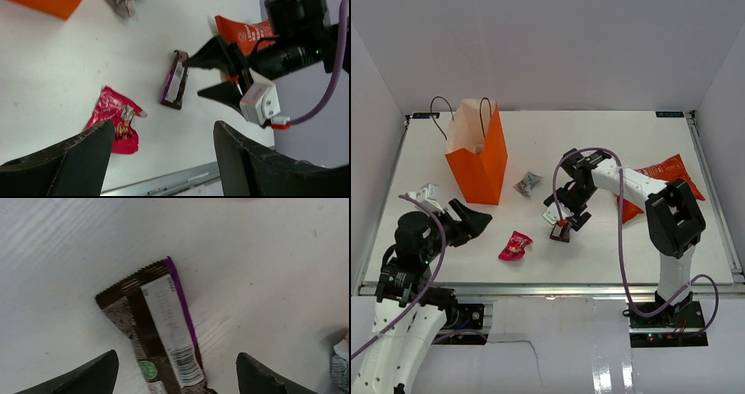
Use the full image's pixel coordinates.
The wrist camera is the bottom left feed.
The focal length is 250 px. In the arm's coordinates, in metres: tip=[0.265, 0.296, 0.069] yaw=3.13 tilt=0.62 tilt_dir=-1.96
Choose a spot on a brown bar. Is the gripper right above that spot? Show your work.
Brown bar: at (158, 356)
Going straight down, the gripper lands at: (167, 337)
Gap right in the image ≈ -0.007 m
Gap up in the image ≈ -0.014 m
Image right, in the arm's axes = (cos(yaw), sin(yaw)) = (cos(3.13), sin(3.13)) = (-1.000, 0.012)
Image up, in the arm's axes = (-sin(yaw), cos(yaw)) = (-0.012, -1.000)
Move = gap right × image right + gap up × image up = -0.007 × (-1.000, 0.012) + (-0.014) × (-0.012, -1.000) = (0.007, 0.014) m
Target = tip + move = (0.265, 0.296) + (0.007, 0.014) = (0.272, 0.310) m
Distance to move = √(0.007² + 0.014²) = 0.016 m
Lined up (within 0.02 m)? 0.016 < 0.02, so yes
